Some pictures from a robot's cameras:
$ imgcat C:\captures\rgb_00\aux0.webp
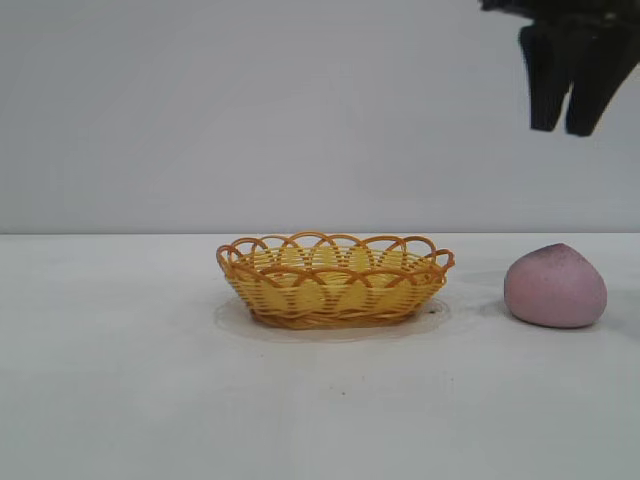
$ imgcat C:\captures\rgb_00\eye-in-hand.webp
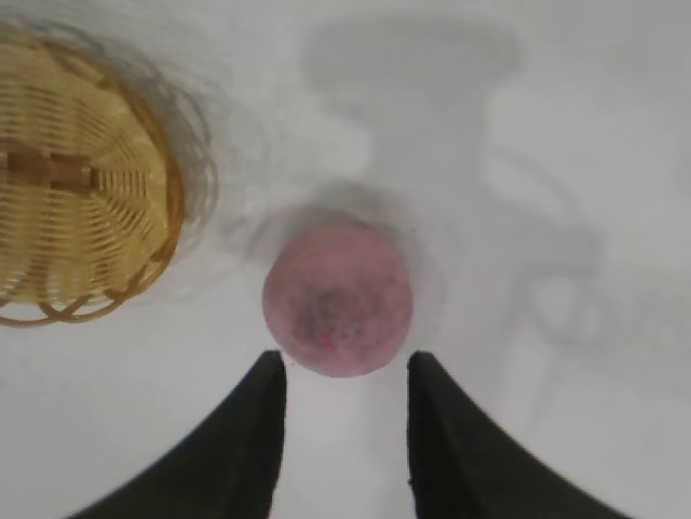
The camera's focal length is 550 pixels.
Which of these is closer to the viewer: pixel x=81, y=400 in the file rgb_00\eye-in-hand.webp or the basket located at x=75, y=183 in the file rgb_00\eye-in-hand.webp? basket located at x=75, y=183 in the file rgb_00\eye-in-hand.webp
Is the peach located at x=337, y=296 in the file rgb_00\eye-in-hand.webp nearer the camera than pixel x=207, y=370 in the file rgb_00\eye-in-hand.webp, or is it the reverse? peach located at x=337, y=296 in the file rgb_00\eye-in-hand.webp
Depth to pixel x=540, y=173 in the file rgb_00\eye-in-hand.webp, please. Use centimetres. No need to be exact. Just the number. 22
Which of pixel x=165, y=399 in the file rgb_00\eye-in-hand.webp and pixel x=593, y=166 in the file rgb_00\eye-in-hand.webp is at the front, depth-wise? pixel x=593, y=166 in the file rgb_00\eye-in-hand.webp
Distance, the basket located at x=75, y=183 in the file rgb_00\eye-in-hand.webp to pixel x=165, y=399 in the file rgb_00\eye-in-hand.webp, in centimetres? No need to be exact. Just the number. 11
